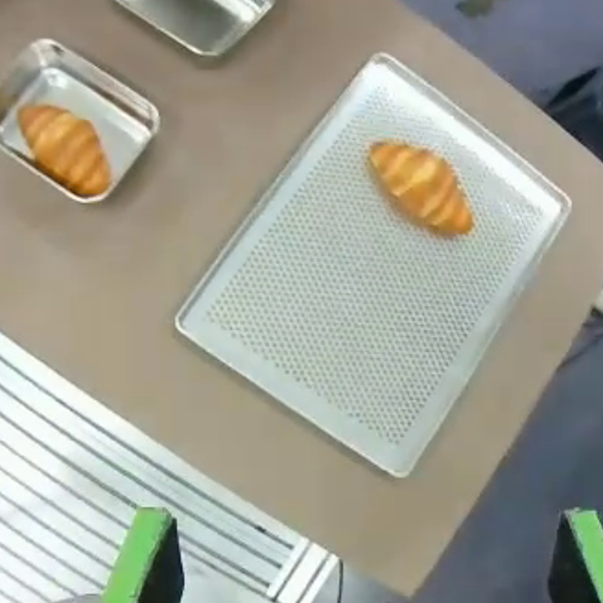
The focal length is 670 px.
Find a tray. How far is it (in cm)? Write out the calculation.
Position in the image: (331, 305)
Edge pixels: (271, 185), (492, 340)
Apparent span = √((492 − 271)² + (340 − 185)²) = 270 px
True span ≈ 30.8 cm
Depth = focal length × true span ÷ apparent span = 670 × 30.8 ÷ 270 = 76.4 cm
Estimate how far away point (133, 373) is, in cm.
67.8
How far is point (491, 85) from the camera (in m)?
0.795
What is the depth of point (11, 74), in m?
0.611
